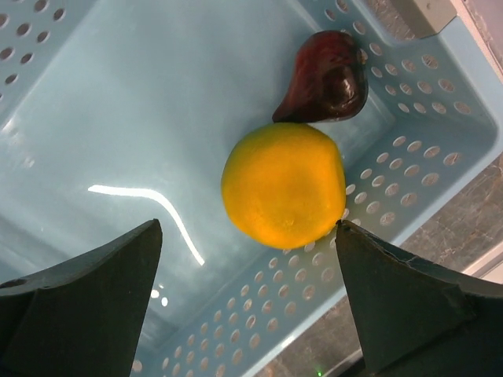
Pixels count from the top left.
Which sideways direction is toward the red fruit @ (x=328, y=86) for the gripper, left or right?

right

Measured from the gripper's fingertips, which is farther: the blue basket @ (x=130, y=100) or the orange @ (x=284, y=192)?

the blue basket

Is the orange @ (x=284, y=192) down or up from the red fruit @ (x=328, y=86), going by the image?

down

